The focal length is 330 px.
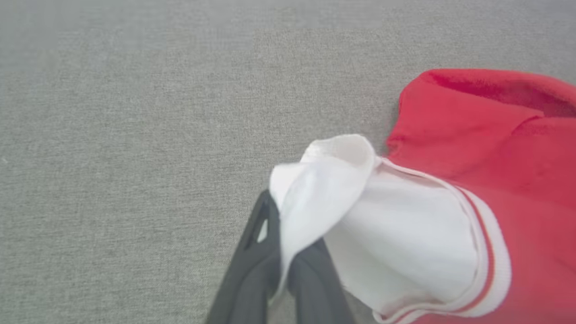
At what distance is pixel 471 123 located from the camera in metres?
0.196

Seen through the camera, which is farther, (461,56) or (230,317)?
(461,56)

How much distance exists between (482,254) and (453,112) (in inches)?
4.64

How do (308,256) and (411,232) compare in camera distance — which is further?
(411,232)

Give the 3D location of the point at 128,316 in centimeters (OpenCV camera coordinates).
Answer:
(-8.6, 8.4, 17.3)

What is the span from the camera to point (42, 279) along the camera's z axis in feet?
0.592

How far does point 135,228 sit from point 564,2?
52.0 centimetres

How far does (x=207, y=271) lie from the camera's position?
186 millimetres

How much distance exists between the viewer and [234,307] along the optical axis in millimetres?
63

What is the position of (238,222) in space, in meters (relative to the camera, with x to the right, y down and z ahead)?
(-0.030, 0.037, 0.201)

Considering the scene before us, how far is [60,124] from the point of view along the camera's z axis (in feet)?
0.784

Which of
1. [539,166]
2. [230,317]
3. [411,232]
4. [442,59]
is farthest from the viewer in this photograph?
[442,59]

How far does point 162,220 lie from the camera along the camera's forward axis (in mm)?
200

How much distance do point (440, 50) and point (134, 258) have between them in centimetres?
30.0

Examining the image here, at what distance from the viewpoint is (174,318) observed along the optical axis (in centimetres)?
17.4

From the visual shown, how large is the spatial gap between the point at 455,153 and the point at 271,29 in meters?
0.201

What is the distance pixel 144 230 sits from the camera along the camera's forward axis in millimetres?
197

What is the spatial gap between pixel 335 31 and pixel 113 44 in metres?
0.201

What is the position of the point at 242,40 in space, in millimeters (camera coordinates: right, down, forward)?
(-41, -109, 298)

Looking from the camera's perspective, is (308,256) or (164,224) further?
(164,224)

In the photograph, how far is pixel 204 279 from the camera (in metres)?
0.184

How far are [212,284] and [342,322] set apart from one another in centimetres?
13.8

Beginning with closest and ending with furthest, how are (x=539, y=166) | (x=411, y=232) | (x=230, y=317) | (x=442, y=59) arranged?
(x=230, y=317), (x=411, y=232), (x=539, y=166), (x=442, y=59)
